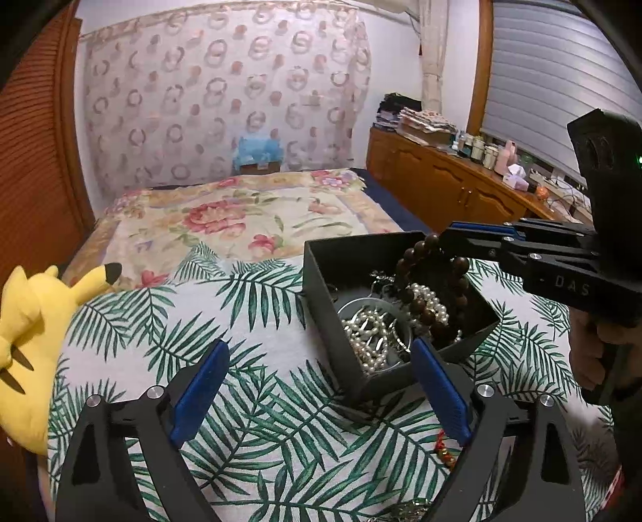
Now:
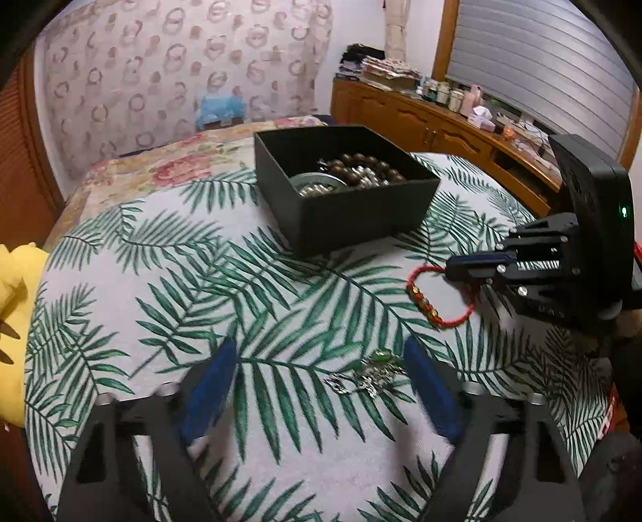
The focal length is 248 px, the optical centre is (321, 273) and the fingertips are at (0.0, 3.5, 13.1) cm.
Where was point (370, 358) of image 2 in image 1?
[406, 504]
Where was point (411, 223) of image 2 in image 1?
[461, 359]
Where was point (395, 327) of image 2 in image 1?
[432, 473]
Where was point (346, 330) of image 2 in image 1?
[389, 480]
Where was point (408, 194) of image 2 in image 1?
[469, 344]
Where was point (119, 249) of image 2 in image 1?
[150, 353]
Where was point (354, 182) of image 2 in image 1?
[410, 304]
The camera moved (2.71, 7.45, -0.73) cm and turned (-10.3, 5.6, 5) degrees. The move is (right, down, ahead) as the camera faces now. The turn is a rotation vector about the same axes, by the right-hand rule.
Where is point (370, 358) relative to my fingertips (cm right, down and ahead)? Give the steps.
In image 1: (406, 504)
Lens distortion: too large to triangulate
Estimated depth ≈ 14.0 cm
Right of the camera ≈ 2.9 cm
Down from the camera ≈ 5.1 cm
From the fingertips = (right, down, depth) − fingertips = (2.9, 5.1, 14.0) − (0.0, 3.5, 13.1) = (2.9, 1.6, 0.9) cm
Between the fingers? maybe
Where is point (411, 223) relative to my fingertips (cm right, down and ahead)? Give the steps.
In image 1: (461, 359)
Lens distortion: too large to triangulate
Estimated depth ≈ 20.8 cm
Right of the camera ≈ 8.0 cm
Down from the camera ≈ -4.5 cm
From the fingertips = (right, down, depth) − fingertips = (8.0, -4.5, 20.8) − (0.0, 3.5, 13.1) = (8.0, -8.0, 7.7) cm
Between the fingers? no
